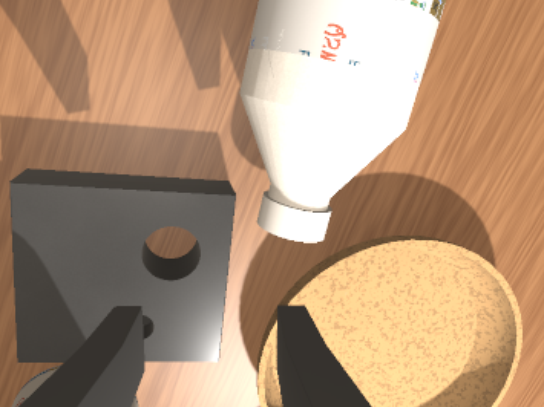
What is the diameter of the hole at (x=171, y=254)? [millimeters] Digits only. 26
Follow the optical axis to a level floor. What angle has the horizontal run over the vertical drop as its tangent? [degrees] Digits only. 21
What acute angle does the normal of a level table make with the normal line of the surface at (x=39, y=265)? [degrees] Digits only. 0
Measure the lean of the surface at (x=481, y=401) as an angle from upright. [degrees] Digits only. 11
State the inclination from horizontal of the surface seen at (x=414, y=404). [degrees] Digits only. 0
